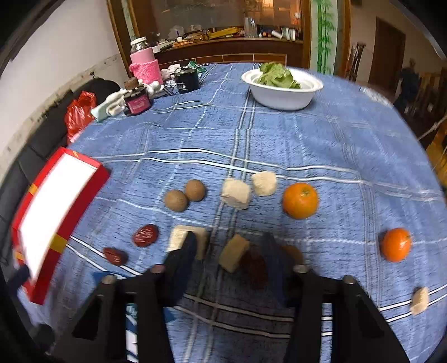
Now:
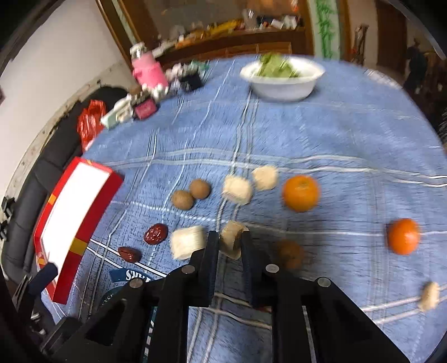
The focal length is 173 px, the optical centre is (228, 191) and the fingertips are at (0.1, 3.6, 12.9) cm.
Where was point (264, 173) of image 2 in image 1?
[264, 179]
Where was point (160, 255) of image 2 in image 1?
[149, 259]
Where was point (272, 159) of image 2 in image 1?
[270, 165]
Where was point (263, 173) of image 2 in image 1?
[262, 179]
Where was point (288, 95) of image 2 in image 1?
[286, 105]
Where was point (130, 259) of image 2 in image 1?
[116, 261]
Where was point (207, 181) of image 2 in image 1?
[203, 183]
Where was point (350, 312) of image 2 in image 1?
[369, 310]
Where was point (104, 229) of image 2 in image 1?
[87, 227]
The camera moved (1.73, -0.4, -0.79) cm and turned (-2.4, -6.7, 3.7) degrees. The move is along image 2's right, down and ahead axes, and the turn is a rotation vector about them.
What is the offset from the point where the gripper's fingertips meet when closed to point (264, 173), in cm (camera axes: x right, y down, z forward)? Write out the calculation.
Match in image 1: (264, 179)
Lens distortion: small
Corrected for the turn = (264, 179) rotated by (2.4, 6.7, -3.7) degrees = (285, 168)
Parallax in x = 285 - 264 = 21 px
Pixels from centre = 285 - 228 = 57 px
Depth = (focal length * move right - pixels from centre * move ahead) / parallax = (173 * 1.73 - 57 * (-0.79)) / 21 = (299.29 - (-45.03)) / 21 = 344.32 / 21 = 16.4 cm
Right of the camera ≈ 3.6 cm
Down from the camera ≈ -1.8 cm
Offset = (right, down, depth) - fingertips = (3.6, -1.8, 16.4) - (0.1, 3.6, 12.9) = (3.5, -5.4, 3.5) cm
Between the fingers? no
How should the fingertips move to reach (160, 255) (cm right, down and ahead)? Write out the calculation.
Match in image 1: (149, 259)
Lens distortion: large, but it has little effect on this depth
Corrected for the turn = (149, 259) rotated by (2.4, 6.7, -3.7) degrees = (177, 252)
Parallax in x = 177 - 160 = 17 px
Pixels from centre = 177 - 228 = -51 px
Depth = (focal length * move right - pixels from centre * move ahead) / parallax = (173 * 1.73 - (-51) * (-0.79)) / 17 = (299.29 - 40.29) / 17 = 259 / 17 = 15.2 cm
Right of the camera ≈ -6.7 cm
Down from the camera ≈ 6.2 cm
Offset = (right, down, depth) - fingertips = (-6.7, 6.2, 15.2) - (0.1, 3.6, 12.9) = (-6.8, 2.6, 2.3) cm
Between the fingers? no
